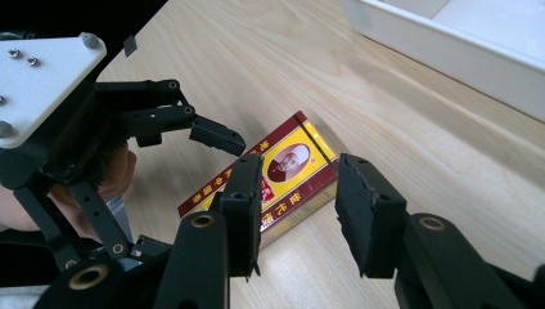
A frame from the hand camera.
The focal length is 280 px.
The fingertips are 8.1 cm off the table.
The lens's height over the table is 17.7 cm.
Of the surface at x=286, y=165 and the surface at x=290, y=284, the surface at x=286, y=165 is higher.
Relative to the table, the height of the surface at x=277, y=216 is 2.4 cm.
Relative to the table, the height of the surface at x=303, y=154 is 2.3 cm.
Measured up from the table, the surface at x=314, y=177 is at 2.3 cm.
